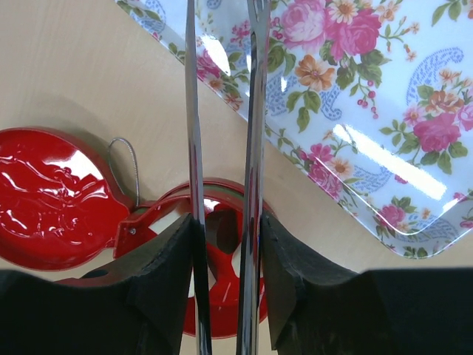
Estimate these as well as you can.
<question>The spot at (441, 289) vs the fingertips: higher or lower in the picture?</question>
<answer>lower</answer>
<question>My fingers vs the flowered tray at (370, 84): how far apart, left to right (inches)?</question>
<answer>right by 3.5</answer>
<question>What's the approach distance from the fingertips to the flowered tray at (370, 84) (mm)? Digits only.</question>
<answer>80</answer>
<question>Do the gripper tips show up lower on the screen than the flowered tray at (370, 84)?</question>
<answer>yes</answer>
